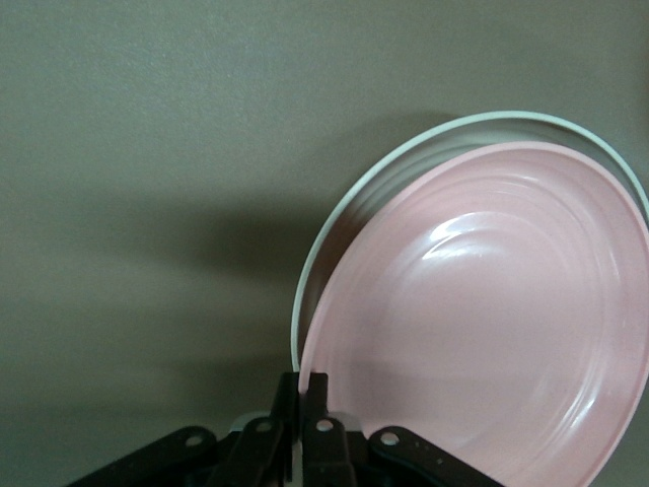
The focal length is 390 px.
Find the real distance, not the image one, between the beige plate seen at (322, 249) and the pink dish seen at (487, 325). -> Looks like 0.084 m.
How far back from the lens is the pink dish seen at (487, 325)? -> Roughly 0.180 m from the viewpoint.
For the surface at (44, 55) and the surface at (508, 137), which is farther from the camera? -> That would be the surface at (508, 137).
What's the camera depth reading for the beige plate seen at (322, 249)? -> I'd say 0.173 m.
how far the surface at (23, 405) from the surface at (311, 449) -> About 0.155 m, straight-line.
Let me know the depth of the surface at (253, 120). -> It's 0.169 m away.
